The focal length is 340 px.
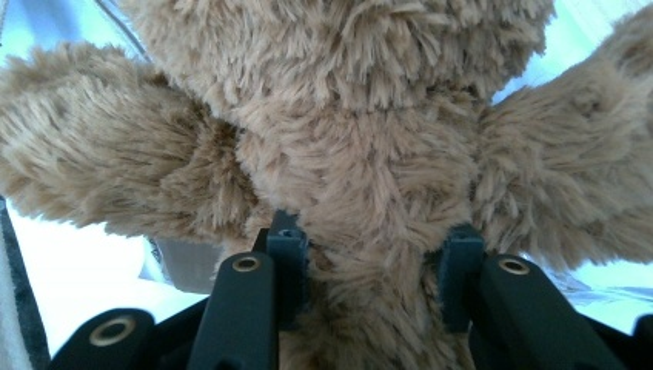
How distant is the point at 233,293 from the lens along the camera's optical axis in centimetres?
6.3

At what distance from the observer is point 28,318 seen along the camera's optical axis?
283 mm

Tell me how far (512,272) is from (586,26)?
0.283m

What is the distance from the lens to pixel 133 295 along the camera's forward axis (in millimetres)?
279

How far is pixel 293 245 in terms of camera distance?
0.079 meters

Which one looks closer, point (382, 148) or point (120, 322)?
point (120, 322)

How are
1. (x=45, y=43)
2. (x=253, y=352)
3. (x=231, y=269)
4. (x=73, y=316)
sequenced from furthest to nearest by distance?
1. (x=45, y=43)
2. (x=73, y=316)
3. (x=231, y=269)
4. (x=253, y=352)

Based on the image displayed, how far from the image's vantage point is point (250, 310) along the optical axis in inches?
2.31

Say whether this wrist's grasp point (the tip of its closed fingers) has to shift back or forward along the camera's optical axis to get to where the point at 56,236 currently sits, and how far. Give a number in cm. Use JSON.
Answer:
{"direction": "forward", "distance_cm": 18.2}

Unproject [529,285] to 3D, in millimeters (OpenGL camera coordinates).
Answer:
(40, -20, -66)

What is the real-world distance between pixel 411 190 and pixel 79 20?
1.273 feet

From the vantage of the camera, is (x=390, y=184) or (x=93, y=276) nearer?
(x=390, y=184)

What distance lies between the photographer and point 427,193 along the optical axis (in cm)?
8.4

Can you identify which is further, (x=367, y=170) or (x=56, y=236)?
(x=56, y=236)

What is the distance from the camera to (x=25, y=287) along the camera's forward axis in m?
0.288

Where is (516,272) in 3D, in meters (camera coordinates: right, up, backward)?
(0.041, -0.018, -0.071)

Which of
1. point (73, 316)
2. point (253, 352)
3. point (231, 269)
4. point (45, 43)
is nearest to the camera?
point (253, 352)

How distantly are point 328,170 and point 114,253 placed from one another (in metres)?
0.277

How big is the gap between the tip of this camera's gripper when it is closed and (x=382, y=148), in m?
0.033

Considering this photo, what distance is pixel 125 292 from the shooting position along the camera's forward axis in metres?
0.280

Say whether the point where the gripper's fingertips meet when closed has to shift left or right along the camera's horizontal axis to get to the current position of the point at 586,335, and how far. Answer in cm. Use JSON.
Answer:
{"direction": "right", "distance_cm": 3.3}

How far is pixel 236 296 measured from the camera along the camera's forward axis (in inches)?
2.45

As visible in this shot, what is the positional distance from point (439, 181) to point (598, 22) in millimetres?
278

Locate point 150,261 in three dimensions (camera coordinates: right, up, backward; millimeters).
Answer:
(-148, -64, -281)

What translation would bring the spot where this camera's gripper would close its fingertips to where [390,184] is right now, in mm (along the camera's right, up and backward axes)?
(7, 9, 28)

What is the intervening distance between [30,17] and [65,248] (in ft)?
0.765

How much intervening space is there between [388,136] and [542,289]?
0.047 meters
